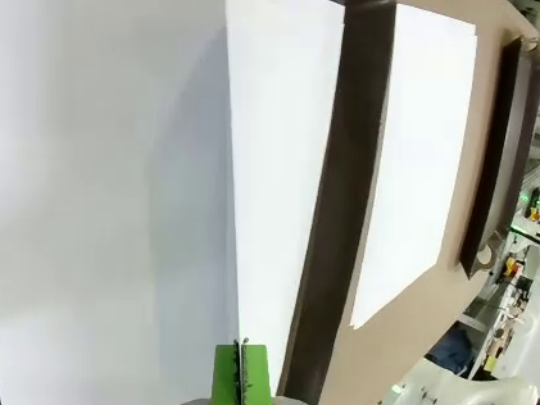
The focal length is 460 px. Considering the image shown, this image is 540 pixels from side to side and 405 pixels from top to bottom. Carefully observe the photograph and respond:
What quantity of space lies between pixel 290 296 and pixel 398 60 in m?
0.206

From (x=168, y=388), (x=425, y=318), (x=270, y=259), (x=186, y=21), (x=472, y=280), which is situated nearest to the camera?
(x=186, y=21)

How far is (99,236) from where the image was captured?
0.618 ft

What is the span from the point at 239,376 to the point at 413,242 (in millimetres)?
427

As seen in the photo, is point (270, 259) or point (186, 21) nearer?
point (186, 21)

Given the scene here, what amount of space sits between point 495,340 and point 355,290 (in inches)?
97.45

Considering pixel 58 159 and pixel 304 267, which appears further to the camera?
pixel 304 267

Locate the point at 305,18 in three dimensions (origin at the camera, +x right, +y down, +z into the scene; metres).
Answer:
(0.022, -0.104, 0.248)

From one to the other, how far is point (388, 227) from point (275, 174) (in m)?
0.203

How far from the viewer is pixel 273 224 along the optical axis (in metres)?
0.283

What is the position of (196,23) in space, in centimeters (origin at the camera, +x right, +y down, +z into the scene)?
(-3.1, -8.0, 19.4)

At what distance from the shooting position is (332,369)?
0.452m

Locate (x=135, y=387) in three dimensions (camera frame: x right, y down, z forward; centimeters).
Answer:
(-7.3, 10.2, 23.2)

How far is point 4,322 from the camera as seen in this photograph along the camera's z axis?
0.162 m

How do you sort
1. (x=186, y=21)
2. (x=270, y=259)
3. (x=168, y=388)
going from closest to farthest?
(x=186, y=21), (x=168, y=388), (x=270, y=259)

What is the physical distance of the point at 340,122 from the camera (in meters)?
0.296

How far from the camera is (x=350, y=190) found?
0.311 meters

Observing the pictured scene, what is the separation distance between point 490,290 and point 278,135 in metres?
2.612

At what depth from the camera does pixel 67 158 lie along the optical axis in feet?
0.547

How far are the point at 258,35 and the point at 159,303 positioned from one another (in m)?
0.146

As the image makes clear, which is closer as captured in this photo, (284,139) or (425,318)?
(284,139)

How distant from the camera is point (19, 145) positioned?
14.9cm

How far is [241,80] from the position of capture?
22.6cm
